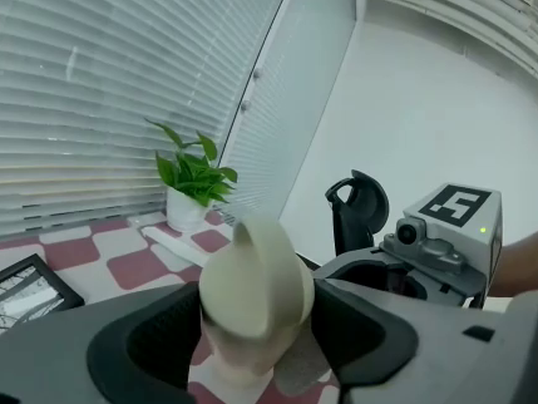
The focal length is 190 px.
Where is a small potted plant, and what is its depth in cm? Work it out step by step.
Position in the image: (195, 182)
Edges: (161, 178), (222, 166)
Size in pixels = √((222 − 161)² + (178 − 166)²) = 62 px
Actual size ≈ 12.7 cm
Depth = focal length × actual size ÷ size in pixels = 190 × 12.7 ÷ 62 = 38.9 cm
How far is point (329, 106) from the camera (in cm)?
148.1
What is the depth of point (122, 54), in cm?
24.2
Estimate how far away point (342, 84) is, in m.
1.419
